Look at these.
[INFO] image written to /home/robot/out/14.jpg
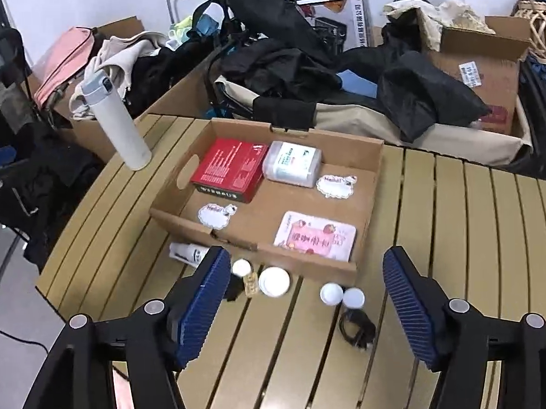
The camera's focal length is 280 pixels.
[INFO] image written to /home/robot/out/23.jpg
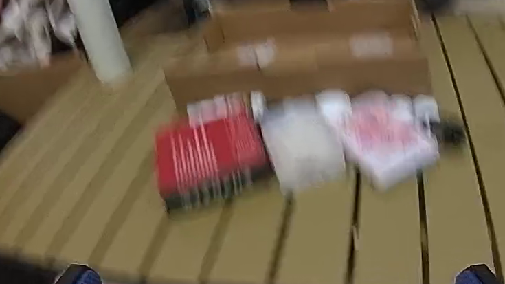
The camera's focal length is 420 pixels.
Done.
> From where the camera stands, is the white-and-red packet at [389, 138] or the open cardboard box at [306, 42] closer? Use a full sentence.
Looking at the white-and-red packet at [389, 138] and the open cardboard box at [306, 42], the camera sits closer to the white-and-red packet.
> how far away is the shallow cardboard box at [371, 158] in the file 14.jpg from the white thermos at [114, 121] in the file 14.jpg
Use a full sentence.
The estimated distance from the shallow cardboard box at [371, 158] in the file 14.jpg to the white thermos at [114, 121] in the file 14.jpg is 46.6 cm.
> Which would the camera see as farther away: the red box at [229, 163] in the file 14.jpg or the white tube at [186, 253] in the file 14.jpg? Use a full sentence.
Between the red box at [229, 163] in the file 14.jpg and the white tube at [186, 253] in the file 14.jpg, the object deeper in the scene is the red box.
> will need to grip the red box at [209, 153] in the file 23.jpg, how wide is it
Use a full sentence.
From the image, the width of the red box at [209, 153] in the file 23.jpg is estimated at 10.9 cm.
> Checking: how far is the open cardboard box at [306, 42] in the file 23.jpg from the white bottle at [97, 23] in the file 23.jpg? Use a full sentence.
A string stretched from the open cardboard box at [306, 42] in the file 23.jpg to the white bottle at [97, 23] in the file 23.jpg would measure 33.0 cm.
